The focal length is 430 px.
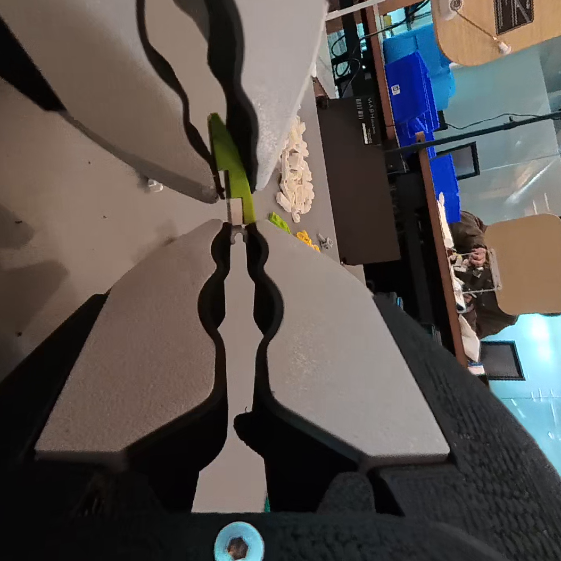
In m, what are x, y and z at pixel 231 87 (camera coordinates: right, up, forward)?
(-0.012, 0.046, 0.096)

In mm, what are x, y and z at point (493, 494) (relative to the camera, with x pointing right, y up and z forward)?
(29, -29, 64)

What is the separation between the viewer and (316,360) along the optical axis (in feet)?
0.268

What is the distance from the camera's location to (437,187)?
76.05 inches

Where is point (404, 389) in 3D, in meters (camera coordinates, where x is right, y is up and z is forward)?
(0.021, -0.018, 0.078)

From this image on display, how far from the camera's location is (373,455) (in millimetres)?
67

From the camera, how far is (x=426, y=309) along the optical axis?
172.0 centimetres

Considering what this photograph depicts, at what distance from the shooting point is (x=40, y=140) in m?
0.123

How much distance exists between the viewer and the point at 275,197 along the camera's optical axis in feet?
1.089

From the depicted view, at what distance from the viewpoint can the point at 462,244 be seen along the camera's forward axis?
215.0cm

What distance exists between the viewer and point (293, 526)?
5.5 centimetres

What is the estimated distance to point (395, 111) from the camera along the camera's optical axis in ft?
6.000
